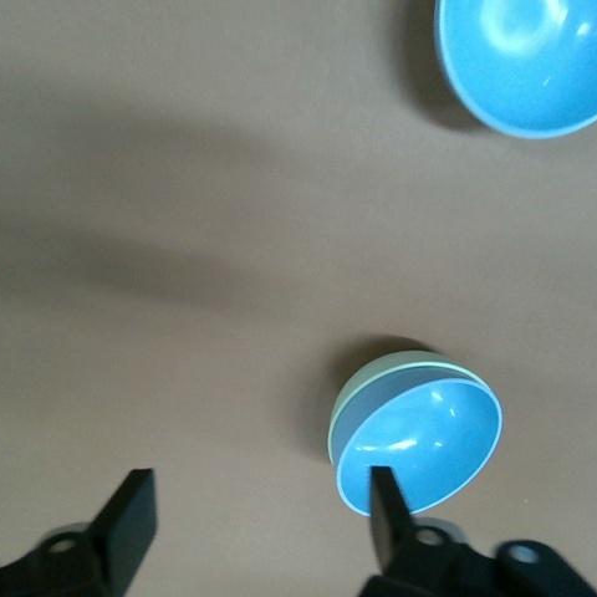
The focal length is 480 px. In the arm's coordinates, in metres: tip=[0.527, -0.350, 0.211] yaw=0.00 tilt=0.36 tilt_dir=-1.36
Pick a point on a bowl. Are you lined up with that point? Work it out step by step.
Bowl: at (540, 67)
Where the gripper would land: (255, 262)
Offset right in the image ≈ 0.190 m
Offset up in the image ≈ 0.129 m
Image right, in the arm's axes = (cos(yaw), sin(yaw)) = (cos(0.00), sin(0.00)) = (1.000, 0.000)
Image up, in the arm's axes = (-sin(yaw), cos(yaw)) = (0.000, 1.000)
Move = offset right * image right + offset up * image up = 0.190 * (1.000, 0.000) + 0.129 * (0.000, 1.000) = (0.190, 0.129) m
New position = tip + move = (0.527, -0.350) + (0.190, 0.129) = (0.717, -0.221) m
Length of the move = sqrt(0.190^2 + 0.129^2) = 0.230 m
Lined up (within 0.02 m)? 0.230 >= 0.02, so no
